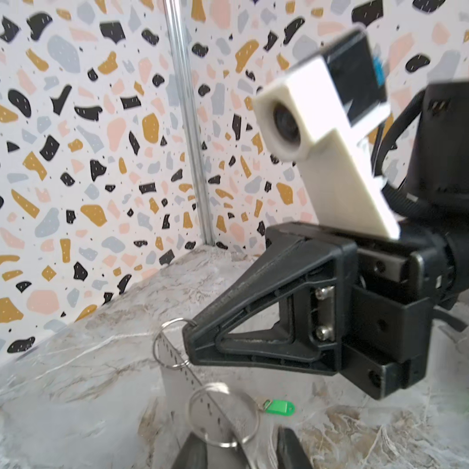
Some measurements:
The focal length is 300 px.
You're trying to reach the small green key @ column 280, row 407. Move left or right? In the photo, the small green key @ column 280, row 407 is found to the right of the gripper.
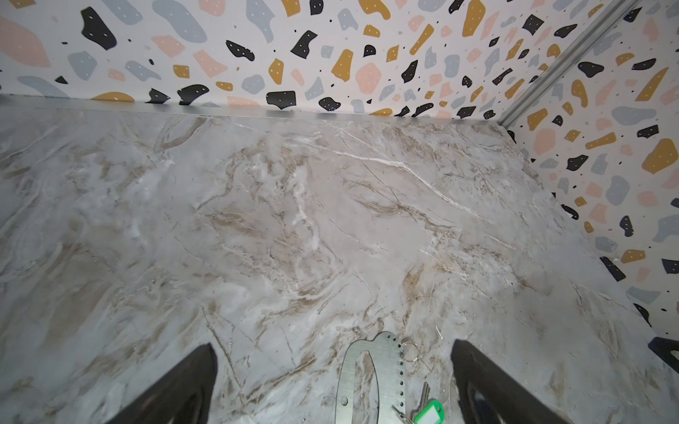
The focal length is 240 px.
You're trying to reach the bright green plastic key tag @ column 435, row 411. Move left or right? In the photo, the bright green plastic key tag @ column 435, row 411 is found to the right of the gripper.
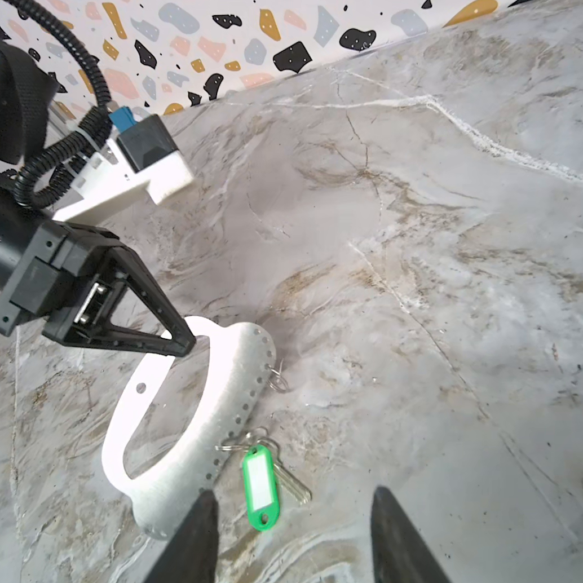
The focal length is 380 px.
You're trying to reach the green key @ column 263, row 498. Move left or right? In the photo, the green key @ column 263, row 498 is found to the left of the gripper.
